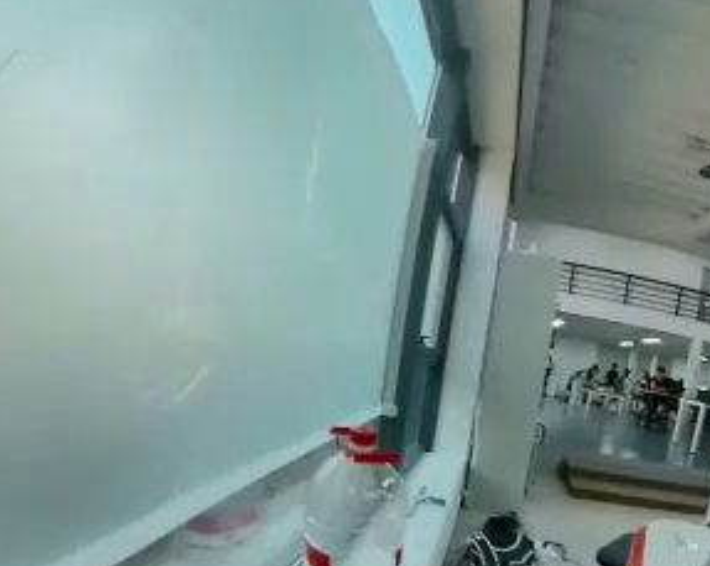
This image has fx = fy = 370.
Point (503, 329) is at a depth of 238.4 cm.
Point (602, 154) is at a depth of 258.2 cm.
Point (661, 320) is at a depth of 320.5 cm.
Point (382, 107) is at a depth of 124.9 cm.
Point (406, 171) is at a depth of 157.1 cm.
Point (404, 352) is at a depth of 163.5 cm.
